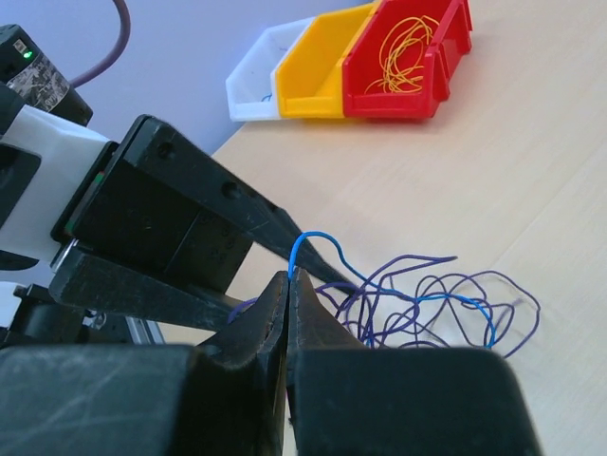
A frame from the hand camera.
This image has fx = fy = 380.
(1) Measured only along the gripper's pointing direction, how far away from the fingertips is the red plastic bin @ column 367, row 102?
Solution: 34.7 centimeters from the fingertips.
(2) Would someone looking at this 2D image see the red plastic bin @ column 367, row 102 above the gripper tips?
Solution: Yes.
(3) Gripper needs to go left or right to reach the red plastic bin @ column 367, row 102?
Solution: I'm going with right.
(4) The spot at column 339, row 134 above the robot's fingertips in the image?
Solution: Yes.
